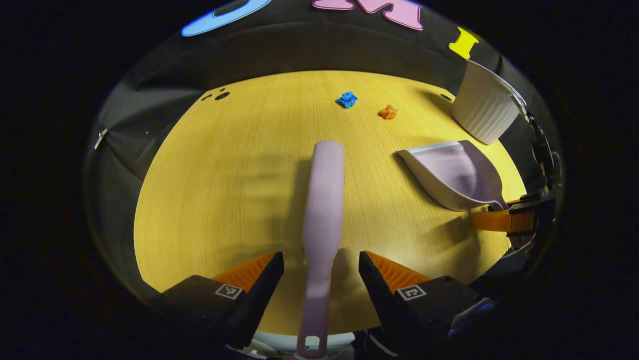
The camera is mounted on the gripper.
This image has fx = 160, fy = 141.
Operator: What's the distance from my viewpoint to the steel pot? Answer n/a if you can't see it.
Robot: n/a
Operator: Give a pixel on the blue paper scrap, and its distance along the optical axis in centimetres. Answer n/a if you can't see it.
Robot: 346,99, 30.9 cm
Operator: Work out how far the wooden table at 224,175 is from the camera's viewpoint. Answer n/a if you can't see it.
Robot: about 23.7 cm
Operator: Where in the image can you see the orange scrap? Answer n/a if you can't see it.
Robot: 388,112
